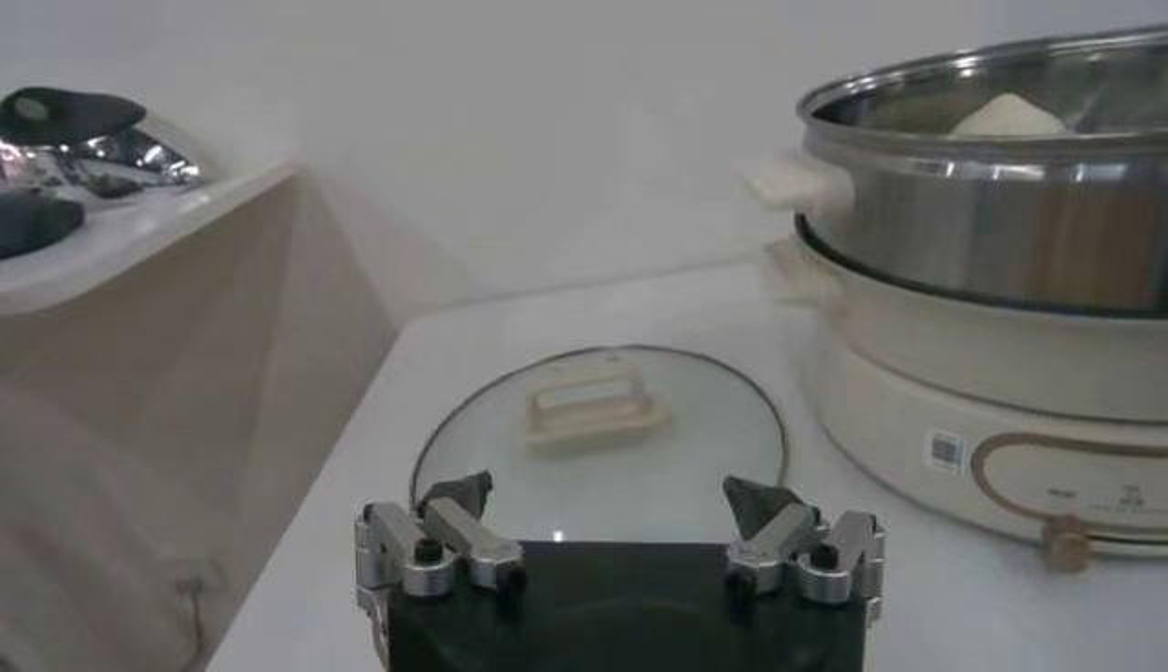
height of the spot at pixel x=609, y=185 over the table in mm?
116
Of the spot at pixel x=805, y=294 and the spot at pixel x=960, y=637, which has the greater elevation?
spot at pixel x=805, y=294
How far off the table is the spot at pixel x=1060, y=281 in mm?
162
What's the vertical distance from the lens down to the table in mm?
290
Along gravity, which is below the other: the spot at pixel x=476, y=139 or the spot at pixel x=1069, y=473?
spot at pixel x=1069, y=473
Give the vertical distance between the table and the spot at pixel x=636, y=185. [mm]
111
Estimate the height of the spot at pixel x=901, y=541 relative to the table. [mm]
0
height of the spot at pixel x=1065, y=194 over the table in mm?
199
